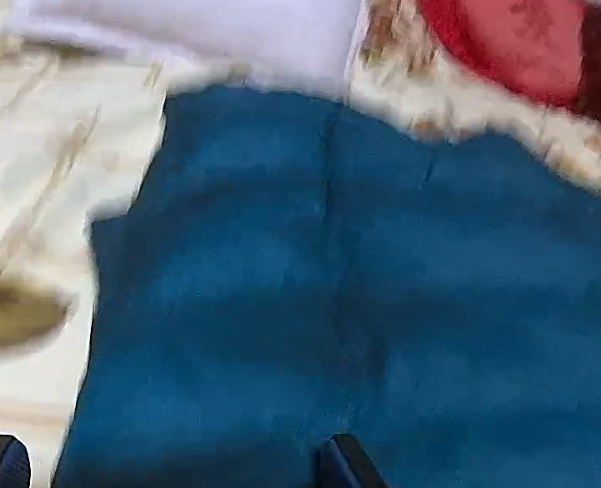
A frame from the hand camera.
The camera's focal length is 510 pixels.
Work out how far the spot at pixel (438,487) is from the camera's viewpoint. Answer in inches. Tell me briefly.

From the lens, the spot at pixel (438,487) is about 4.8 inches away.

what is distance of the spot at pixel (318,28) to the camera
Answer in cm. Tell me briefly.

The depth of the spot at pixel (318,28) is 55.5 centimeters.

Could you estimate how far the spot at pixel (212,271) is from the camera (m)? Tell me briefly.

Looking through the camera, the spot at pixel (212,271) is about 0.163 meters away.

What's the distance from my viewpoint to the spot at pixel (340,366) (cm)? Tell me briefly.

Seen from the camera, the spot at pixel (340,366) lies at a depth of 14.4 centimeters.

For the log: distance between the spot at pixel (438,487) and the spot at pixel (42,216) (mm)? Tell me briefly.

The distance from the spot at pixel (438,487) to the spot at pixel (42,216) is 234 millimeters.

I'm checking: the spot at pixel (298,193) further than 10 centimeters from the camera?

Yep

